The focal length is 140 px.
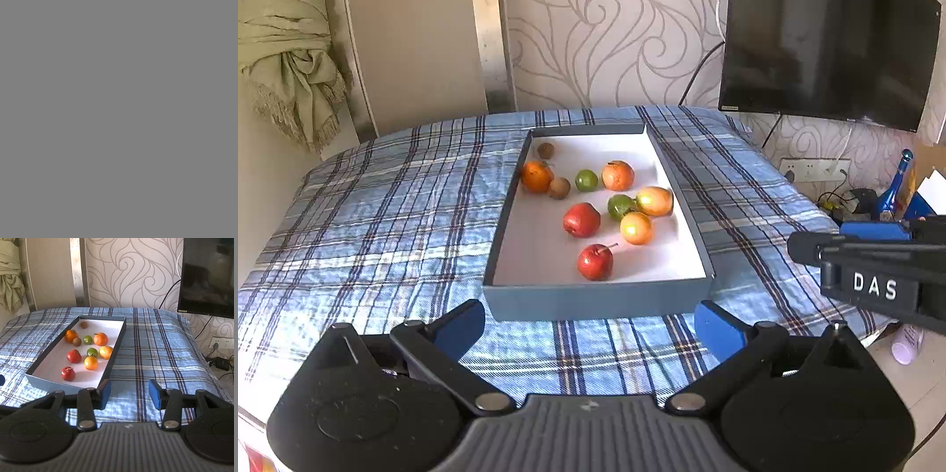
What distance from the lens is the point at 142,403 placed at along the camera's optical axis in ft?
0.815

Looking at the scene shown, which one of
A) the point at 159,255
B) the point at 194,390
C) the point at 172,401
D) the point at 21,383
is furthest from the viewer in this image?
the point at 159,255

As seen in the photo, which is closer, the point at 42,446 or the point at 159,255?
the point at 42,446

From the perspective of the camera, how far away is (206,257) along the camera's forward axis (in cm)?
41.5

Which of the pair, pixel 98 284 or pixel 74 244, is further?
pixel 98 284

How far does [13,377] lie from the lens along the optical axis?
0.309 metres

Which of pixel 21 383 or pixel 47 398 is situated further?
pixel 21 383

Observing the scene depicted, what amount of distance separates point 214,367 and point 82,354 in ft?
2.787

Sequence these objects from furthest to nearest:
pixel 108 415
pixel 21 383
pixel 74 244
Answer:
pixel 74 244
pixel 21 383
pixel 108 415

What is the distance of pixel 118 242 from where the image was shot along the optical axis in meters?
0.513

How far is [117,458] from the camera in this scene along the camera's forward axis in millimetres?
39

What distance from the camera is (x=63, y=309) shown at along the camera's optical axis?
1.968 feet

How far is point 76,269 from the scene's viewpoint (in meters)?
0.566

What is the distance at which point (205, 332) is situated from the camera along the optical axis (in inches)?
28.84

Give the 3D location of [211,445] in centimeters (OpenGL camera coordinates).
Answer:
(3.4, -3.5, -3.7)

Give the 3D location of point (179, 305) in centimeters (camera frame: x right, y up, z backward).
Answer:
(28.4, 22.5, -59.0)

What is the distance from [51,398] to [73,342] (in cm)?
33.1

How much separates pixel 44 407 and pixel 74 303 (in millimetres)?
704

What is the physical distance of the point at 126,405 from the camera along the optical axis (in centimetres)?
24.5

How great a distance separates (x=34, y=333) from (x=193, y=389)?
1.820 feet

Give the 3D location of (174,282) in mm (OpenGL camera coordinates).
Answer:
(273, 355, -596)

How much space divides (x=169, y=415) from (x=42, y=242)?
0.834m

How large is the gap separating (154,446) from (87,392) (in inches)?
2.25
